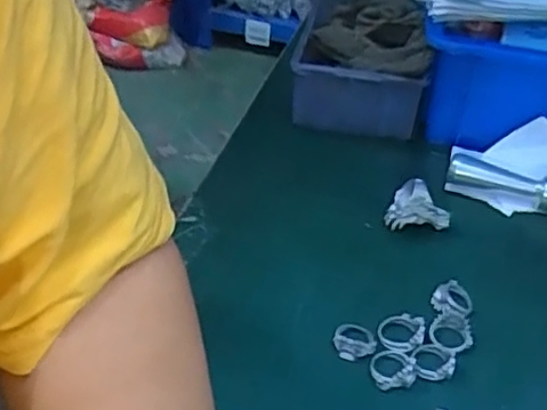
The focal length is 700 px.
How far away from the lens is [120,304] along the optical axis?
274mm

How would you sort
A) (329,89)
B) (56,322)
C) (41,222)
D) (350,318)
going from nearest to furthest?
(41,222) < (56,322) < (350,318) < (329,89)

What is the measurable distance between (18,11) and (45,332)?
116mm

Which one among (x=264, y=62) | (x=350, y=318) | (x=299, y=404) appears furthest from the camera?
(x=264, y=62)

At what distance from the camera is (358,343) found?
355 mm

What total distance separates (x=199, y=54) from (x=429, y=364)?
7.334 ft

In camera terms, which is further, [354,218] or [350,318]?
[354,218]

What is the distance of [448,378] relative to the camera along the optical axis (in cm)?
34.5

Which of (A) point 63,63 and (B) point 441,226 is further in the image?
(B) point 441,226

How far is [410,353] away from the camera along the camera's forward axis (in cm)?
35.4

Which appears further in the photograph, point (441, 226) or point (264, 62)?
point (264, 62)

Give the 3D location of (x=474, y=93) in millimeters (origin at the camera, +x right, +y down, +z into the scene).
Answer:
(137, -76, 477)

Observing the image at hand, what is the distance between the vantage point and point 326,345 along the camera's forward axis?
0.359m

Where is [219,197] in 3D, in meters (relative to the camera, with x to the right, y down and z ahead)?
(-0.035, -0.005, 0.461)

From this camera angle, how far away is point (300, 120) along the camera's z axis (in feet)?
1.723

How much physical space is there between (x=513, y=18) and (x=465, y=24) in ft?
0.107

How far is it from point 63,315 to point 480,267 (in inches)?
10.26

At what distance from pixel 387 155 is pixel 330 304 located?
0.161 meters

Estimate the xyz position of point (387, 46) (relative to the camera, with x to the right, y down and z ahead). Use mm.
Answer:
(85, -117, 522)

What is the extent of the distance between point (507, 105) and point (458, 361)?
0.657 ft

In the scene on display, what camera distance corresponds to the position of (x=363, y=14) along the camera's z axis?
562mm

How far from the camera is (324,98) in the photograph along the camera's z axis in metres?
0.506

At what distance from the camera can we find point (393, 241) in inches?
16.94
